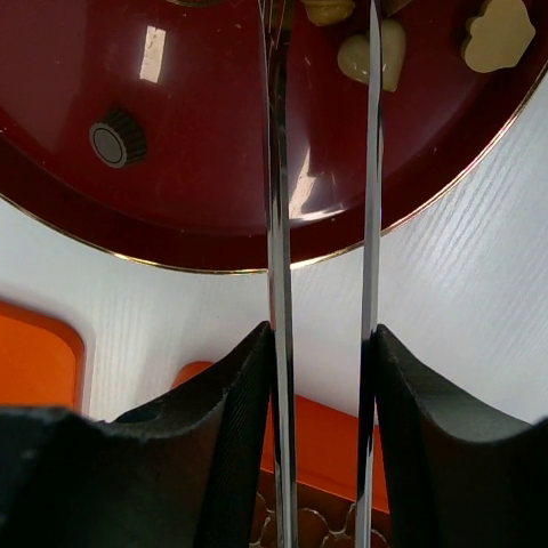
If the frame stays fixed, which way must the picture move to put the red plate at pixel (x=48, y=65) in the centre, left or right? right
Should a person facing the camera turn left to look at the red plate at pixel (x=48, y=65)? no
